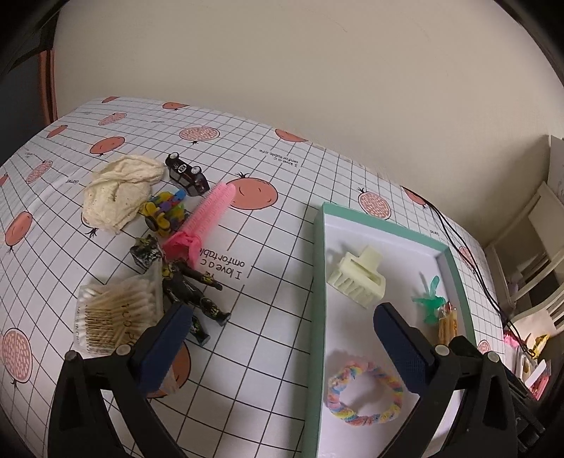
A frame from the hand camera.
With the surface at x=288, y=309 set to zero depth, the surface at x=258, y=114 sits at 22.6 centimeters.
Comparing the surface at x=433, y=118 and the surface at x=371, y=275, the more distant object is the surface at x=433, y=118.
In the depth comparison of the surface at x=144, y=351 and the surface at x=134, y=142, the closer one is the surface at x=144, y=351.
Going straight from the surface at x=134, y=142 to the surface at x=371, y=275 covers 40.6 centimeters.
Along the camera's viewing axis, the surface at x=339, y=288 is 20.3 centimeters out.
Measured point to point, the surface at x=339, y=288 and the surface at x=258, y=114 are 40.0 centimeters apart.
